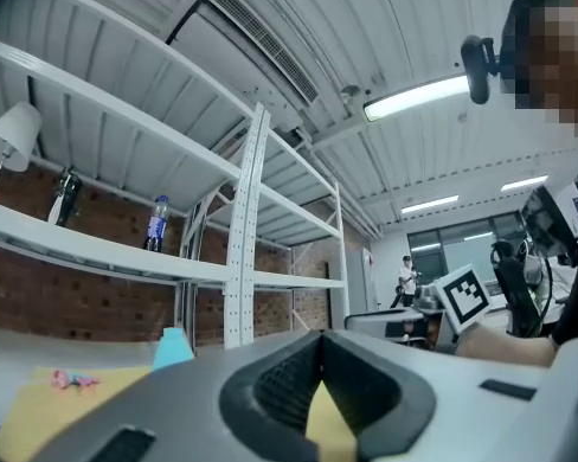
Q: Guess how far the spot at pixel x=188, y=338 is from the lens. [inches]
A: 35.2
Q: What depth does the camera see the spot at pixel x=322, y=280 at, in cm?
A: 108.5
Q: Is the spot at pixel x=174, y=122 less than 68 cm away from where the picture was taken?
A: No
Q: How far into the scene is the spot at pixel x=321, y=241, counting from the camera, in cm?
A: 257.3
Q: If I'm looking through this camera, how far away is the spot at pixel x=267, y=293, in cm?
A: 155.1
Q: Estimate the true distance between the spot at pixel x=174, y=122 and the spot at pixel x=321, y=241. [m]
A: 2.165
